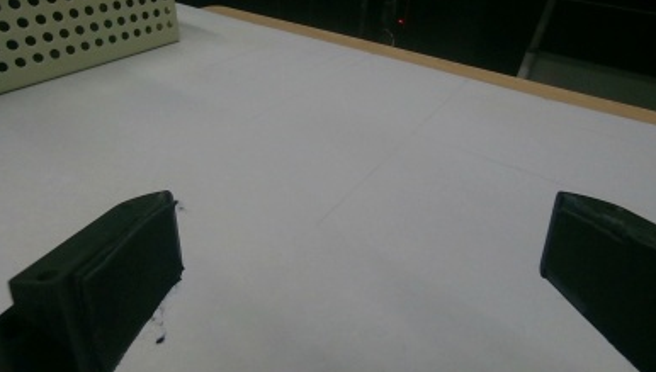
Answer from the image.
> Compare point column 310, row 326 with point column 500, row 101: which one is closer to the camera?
point column 310, row 326
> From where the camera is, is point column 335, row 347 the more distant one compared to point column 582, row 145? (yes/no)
no
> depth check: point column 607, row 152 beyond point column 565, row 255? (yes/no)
yes
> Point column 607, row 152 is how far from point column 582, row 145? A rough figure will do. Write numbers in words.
two centimetres
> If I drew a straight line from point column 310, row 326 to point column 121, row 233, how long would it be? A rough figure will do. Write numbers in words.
eleven centimetres
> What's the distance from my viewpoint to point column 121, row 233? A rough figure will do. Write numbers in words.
seven centimetres
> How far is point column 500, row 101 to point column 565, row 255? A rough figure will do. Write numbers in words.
thirty-two centimetres
